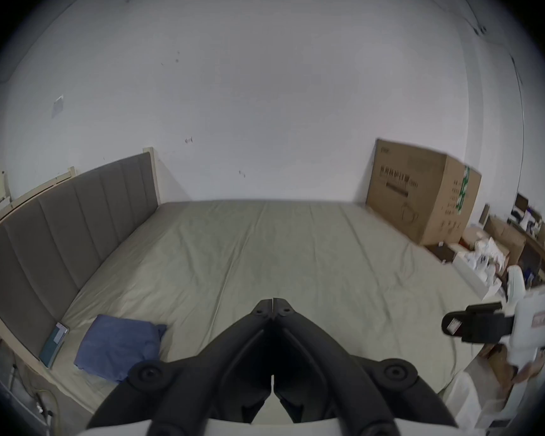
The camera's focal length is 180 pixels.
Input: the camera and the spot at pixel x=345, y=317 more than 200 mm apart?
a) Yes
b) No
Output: a) Yes
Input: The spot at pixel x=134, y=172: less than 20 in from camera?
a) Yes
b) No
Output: b) No
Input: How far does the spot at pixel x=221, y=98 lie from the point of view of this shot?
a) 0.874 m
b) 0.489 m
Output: a) 0.874 m
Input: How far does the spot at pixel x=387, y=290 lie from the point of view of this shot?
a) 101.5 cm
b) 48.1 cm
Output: b) 48.1 cm
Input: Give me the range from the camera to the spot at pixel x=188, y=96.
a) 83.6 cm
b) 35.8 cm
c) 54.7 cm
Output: a) 83.6 cm
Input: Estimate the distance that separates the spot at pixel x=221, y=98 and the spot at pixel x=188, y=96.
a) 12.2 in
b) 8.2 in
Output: b) 8.2 in
